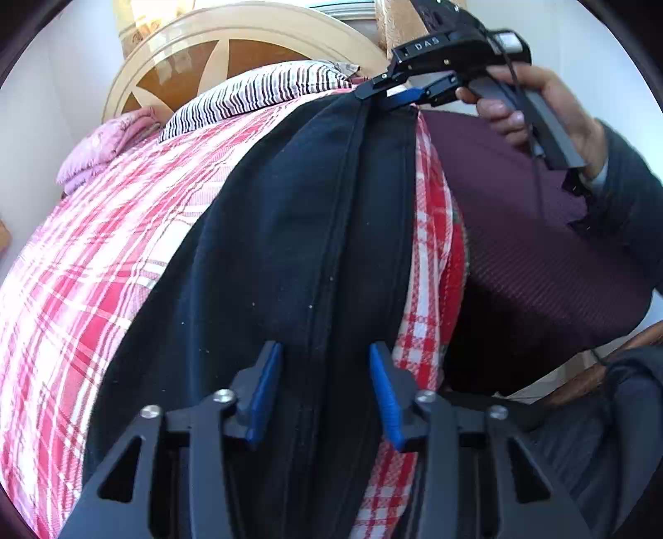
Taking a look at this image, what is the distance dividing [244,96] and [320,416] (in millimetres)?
730

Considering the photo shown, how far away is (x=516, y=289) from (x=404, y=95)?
0.225 m

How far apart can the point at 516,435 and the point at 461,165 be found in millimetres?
313

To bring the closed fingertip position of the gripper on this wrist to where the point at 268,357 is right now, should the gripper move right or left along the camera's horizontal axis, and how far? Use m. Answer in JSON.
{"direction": "left", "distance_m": 0.023}

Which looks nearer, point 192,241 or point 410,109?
point 192,241

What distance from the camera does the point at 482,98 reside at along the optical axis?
14.7cm

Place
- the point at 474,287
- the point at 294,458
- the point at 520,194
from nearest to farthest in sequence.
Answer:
the point at 294,458, the point at 474,287, the point at 520,194

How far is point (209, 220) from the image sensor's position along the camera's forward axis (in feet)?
0.507

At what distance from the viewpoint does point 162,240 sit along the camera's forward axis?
0.639ft

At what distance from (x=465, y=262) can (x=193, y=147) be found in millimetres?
554

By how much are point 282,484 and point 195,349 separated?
0.255 feet

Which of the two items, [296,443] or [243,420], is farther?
[296,443]

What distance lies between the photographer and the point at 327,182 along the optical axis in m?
0.161

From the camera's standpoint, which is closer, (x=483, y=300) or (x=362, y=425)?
(x=362, y=425)

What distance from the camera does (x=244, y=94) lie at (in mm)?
519

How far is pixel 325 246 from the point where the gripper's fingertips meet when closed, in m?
0.055

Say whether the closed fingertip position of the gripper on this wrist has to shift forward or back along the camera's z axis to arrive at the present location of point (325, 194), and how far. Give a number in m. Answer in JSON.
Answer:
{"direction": "forward", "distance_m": 0.026}

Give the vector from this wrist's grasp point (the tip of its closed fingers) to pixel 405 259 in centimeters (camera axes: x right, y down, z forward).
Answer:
(4.5, -4.8, 0.5)

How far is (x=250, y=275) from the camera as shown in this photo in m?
0.137

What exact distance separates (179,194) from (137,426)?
277mm

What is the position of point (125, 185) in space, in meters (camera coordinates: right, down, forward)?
(-0.448, -0.219, 0.411)

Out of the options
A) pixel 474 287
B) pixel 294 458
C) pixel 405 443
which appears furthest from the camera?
pixel 474 287

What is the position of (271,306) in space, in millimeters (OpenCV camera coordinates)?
(-27, 12, 126)

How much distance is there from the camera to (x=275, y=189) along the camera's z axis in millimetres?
167

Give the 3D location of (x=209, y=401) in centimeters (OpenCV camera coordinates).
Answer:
(-3.8, 3.9, 7.0)

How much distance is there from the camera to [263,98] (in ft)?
1.697

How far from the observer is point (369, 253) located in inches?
5.38
